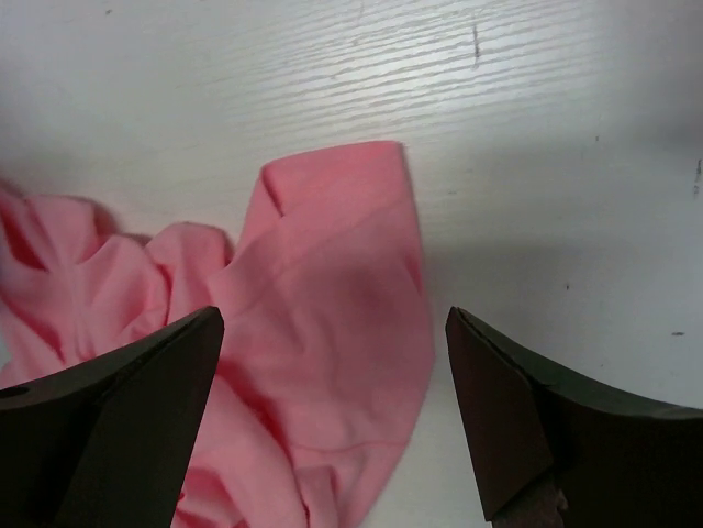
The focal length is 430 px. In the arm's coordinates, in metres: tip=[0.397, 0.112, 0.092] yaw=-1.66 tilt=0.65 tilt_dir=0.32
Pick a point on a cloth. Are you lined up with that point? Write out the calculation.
Cloth: at (319, 294)
Going straight down, the gripper lands at: (381, 263)
Offset right in the picture ≈ -0.033 m
Offset up in the picture ≈ -0.020 m
Picture right, in the arm's axes = (cos(yaw), sin(yaw)) = (cos(-1.66), sin(-1.66)) = (-0.089, -0.996)
Picture up, in the arm's axes = (-sin(yaw), cos(yaw)) = (0.996, -0.089)
Move = offset right × picture right + offset up × picture up = -0.033 × (-0.089, -0.996) + (-0.020) × (0.996, -0.089) = (-0.017, 0.035) m
New position = tip + move = (0.397, 0.112) + (-0.017, 0.035) = (0.380, 0.147) m
Length of the move = √((-0.017)² + 0.035²) = 0.039 m
Lined up (within 0.02 m)? 0.039 ≥ 0.02, so no
